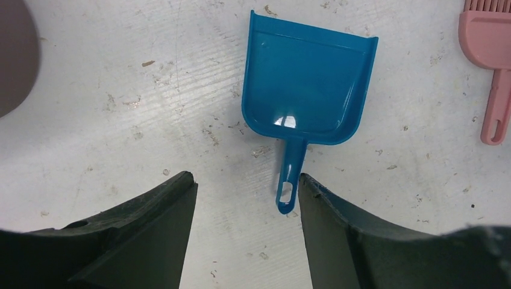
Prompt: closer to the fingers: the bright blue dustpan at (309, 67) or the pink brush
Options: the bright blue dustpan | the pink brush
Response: the bright blue dustpan

